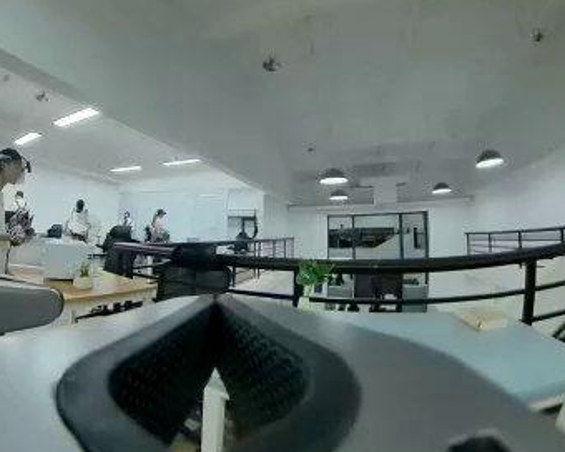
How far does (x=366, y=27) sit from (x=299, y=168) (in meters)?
3.985

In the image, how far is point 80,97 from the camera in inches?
52.23

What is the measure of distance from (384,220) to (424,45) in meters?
4.848

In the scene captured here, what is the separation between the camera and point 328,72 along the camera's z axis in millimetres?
3084

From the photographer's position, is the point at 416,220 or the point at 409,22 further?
the point at 416,220

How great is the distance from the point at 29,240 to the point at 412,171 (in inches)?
299.49

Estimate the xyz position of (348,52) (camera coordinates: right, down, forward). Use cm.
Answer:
(93.7, -210.8, 273.6)

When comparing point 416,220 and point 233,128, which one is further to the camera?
point 416,220

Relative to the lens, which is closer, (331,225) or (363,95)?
(363,95)

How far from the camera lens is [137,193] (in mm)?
5604

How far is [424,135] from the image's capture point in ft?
15.501

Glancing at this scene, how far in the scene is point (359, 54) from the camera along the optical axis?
2.775 metres

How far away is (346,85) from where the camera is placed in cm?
336.4

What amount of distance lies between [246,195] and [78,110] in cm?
408.8

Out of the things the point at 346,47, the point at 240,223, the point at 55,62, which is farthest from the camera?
the point at 240,223

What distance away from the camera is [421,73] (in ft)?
10.161

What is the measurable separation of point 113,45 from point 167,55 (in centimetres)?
72.2

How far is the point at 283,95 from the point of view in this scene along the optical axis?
353.7 centimetres

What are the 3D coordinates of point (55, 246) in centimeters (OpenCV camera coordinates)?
(-135.9, 19.7, 115.7)

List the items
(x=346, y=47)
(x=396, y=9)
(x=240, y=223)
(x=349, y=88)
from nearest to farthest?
(x=396, y=9) → (x=346, y=47) → (x=349, y=88) → (x=240, y=223)

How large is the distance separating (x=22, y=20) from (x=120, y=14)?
95.6cm

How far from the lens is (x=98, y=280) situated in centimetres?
146.1

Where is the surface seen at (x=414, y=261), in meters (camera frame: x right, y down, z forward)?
(0.715, 0.206, 1.371)
